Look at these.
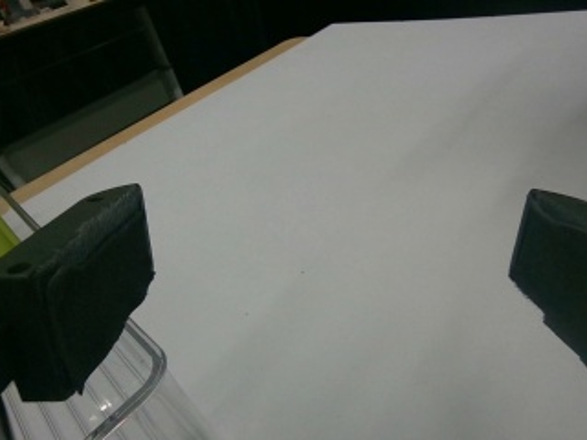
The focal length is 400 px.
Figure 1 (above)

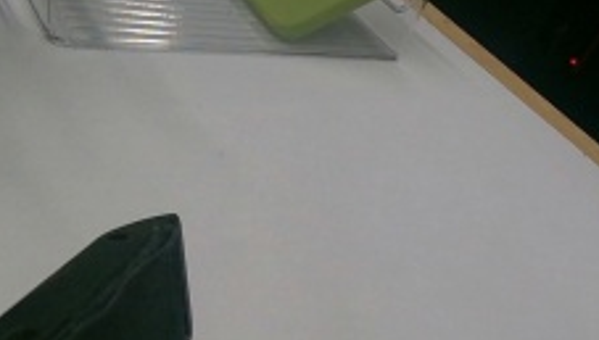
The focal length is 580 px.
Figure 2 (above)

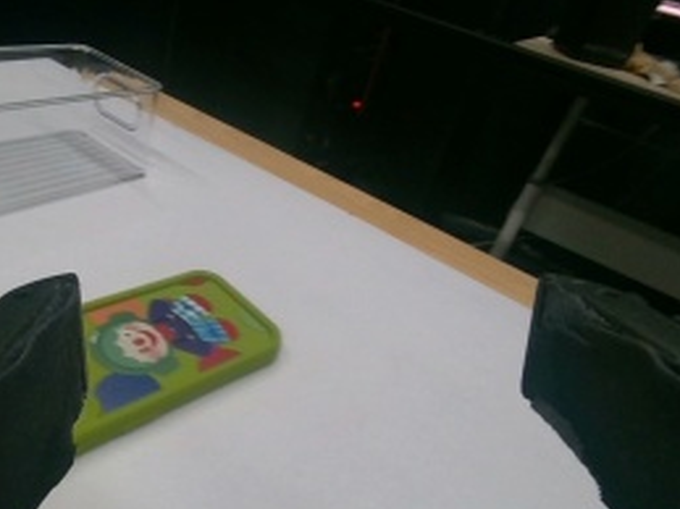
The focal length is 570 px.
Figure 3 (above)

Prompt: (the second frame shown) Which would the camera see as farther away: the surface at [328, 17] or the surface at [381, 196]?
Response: surface at [328, 17]

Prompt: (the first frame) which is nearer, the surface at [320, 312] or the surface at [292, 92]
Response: surface at [320, 312]

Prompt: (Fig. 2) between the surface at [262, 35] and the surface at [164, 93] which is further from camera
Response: surface at [262, 35]

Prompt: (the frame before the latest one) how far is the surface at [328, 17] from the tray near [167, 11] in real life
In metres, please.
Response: 0.11

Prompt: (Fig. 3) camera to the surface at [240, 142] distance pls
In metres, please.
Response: 0.60

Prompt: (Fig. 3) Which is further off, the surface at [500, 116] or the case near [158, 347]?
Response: surface at [500, 116]

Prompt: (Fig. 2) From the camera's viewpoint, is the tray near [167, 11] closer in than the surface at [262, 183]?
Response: no

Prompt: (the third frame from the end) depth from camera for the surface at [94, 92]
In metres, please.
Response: 1.77

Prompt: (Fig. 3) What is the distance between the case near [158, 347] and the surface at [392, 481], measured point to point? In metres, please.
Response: 0.13

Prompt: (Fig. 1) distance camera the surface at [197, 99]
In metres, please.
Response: 0.56

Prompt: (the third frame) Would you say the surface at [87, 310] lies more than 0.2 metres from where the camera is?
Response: yes

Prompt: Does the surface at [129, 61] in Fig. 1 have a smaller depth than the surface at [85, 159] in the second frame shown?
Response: no

